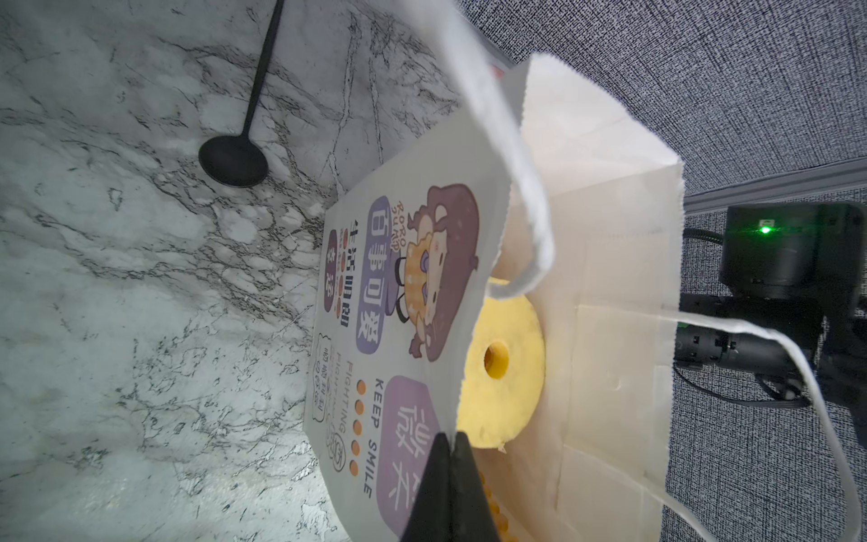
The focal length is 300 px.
To bring the tool in line with the black spoon, nudge it left.
In image space, the end effector points at the black spoon after moving up.
From the viewpoint of this photo, the black spoon is 26.2 centimeters away.
